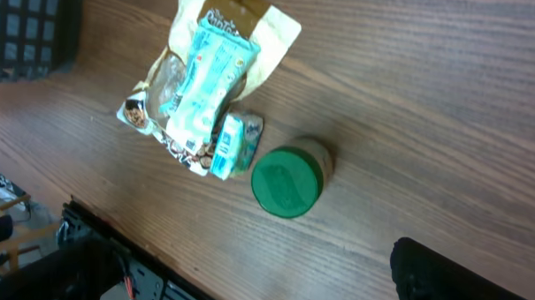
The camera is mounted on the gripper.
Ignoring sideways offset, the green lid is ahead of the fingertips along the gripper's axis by 6.1 inches.
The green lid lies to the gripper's right.
